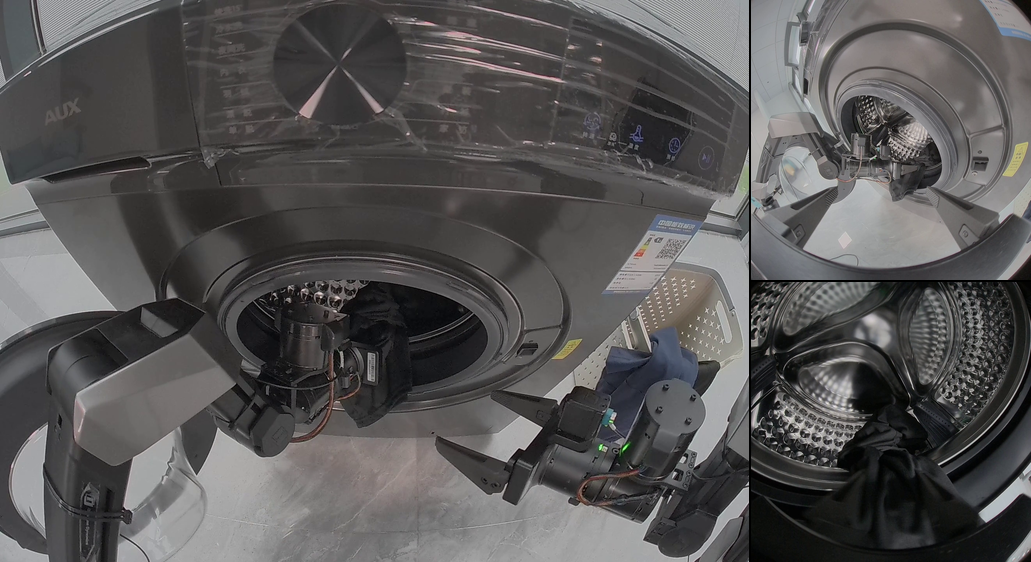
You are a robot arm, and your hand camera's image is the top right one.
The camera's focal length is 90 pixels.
please estimate depth for pixel (x=916, y=101)
Tell me briefly. The camera sees pixel (x=916, y=101) at a depth of 10.1 cm.
Say which is more distant from the camera: pixel (x=926, y=84) or pixel (x=877, y=136). Answer in a sentence. Of pixel (x=926, y=84) and pixel (x=877, y=136), the more distant from the viewpoint is pixel (x=877, y=136).
Tell me how far it is between pixel (x=877, y=136) and pixel (x=848, y=187). Tell me briefly. The 3D distance between pixel (x=877, y=136) and pixel (x=848, y=187) comes to 28.9 cm.
What's the depth of pixel (x=845, y=215) in this frame? Answer in a sentence. The distance from the camera to pixel (x=845, y=215) comes out to 55.0 cm.
i need the depth for pixel (x=848, y=187)
Answer in a sentence. The estimated depth of pixel (x=848, y=187) from the camera is 38.6 cm.
